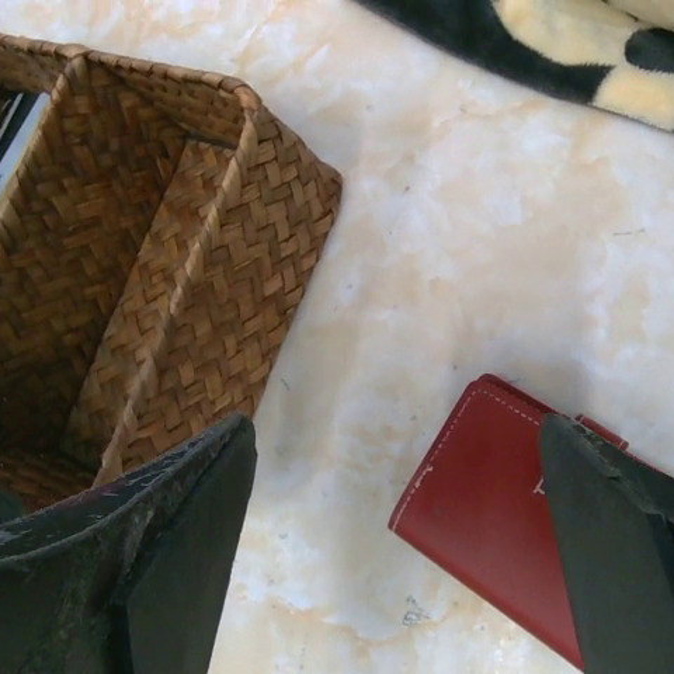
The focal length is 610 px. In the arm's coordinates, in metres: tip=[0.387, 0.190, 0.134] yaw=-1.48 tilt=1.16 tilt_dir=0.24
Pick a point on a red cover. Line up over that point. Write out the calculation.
Red cover: at (471, 518)
Spot straight below the gripper: (481, 456)
Error right in the image ≈ -0.005 m
Error up in the image ≈ -0.024 m
Image right, in the arm's axes = (cos(yaw), sin(yaw)) = (cos(-1.48), sin(-1.48)) = (0.091, -0.996)
Image up, in the arm's axes = (-sin(yaw), cos(yaw)) = (0.996, 0.091)
Move = error right · image right + error up · image up = -0.005 · (0.091, -0.996) + (-0.024) · (0.996, 0.091) = (-0.024, 0.003) m
Goal = tip + move = (0.387, 0.190) + (-0.024, 0.003) = (0.363, 0.193) m
Distance to move = √((-0.024)² + 0.003²) = 0.024 m
Lined up before moving (within 0.02 m)? 0.024 ≥ 0.02, so no
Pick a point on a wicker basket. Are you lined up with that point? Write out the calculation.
Wicker basket: at (153, 238)
Spot straight below the gripper: (481, 456)
Error right in the image ≈ -0.183 m
Error up in the image ≈ 0.122 m
Image right, in the arm's axes = (cos(yaw), sin(yaw)) = (cos(-1.48), sin(-1.48)) = (0.091, -0.996)
Image up, in the arm's axes = (-sin(yaw), cos(yaw)) = (0.996, 0.091)
Move = error right · image right + error up · image up = -0.183 · (0.091, -0.996) + 0.122 · (0.996, 0.091) = (0.105, 0.193) m
Goal = tip + move = (0.387, 0.190) + (0.105, 0.193) = (0.492, 0.383) m
Distance to move = √(0.105² + 0.193²) = 0.220 m
Lined up (within 0.02 m)? 0.220 ≥ 0.02, so no
